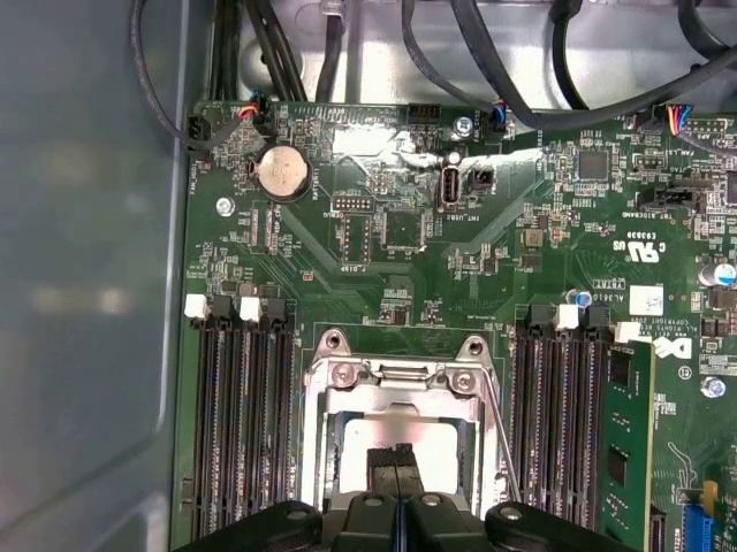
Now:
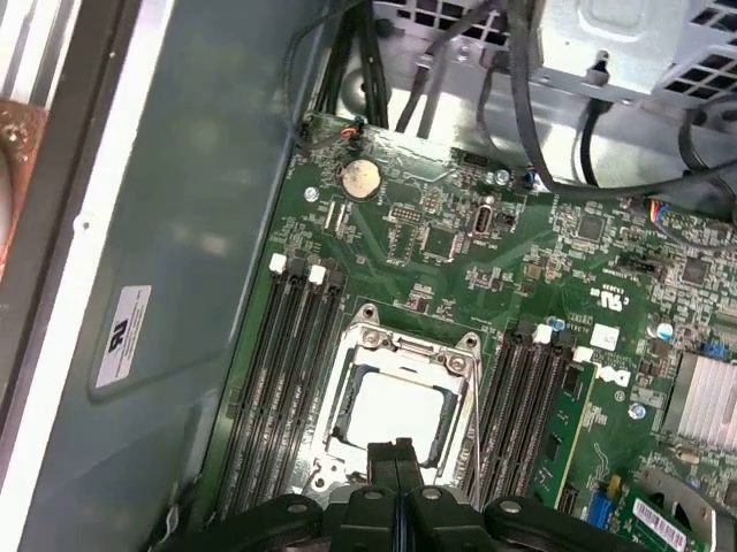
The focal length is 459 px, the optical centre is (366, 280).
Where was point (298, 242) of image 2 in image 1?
[223, 271]
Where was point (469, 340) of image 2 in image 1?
[472, 347]
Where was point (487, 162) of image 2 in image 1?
[440, 111]
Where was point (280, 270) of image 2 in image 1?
[201, 315]
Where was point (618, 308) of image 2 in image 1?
[655, 259]
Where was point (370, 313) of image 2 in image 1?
[335, 341]
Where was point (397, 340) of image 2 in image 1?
[378, 369]
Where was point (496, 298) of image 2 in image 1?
[494, 283]
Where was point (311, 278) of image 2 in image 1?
[243, 316]
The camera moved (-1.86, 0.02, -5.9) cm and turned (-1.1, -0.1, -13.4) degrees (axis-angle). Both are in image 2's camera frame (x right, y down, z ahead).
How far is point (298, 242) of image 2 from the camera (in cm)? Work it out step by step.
Same point in image 1: (223, 271)
Lens distortion: small
Without the rotation = (223, 271) rotated by (1.1, 0.1, 13.4) degrees = (231, 229)
Shift in x = 231 - 298 = -67 px
Pixels from centre = 231 - 366 = -135 px
Depth = (focal length × move right - pixels from centre × move ahead) / shift = (459 × (-1.86) - (-135) × (-5.9)) / (-67) = (-853.74 - 796.5) / (-67) = -1650.24 / (-67) = 24.6 cm
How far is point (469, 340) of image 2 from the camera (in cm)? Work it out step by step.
Same point in image 1: (472, 347)
Lens distortion: small
Without the rotation = (472, 347) rotated by (1.1, 0.1, 13.4) degrees = (455, 361)
Shift in y = 361 - 340 = 21 px
Pixels from centre = 361 - 280 = 81 px
Depth = (focal length × move down - pixels from centre × move ahead) / shift = (459 × 0.02 - 81 × (-5.9)) / 21 = (9.18 - (-477.9)) / 21 = 487.08 / 21 = 23.2 cm
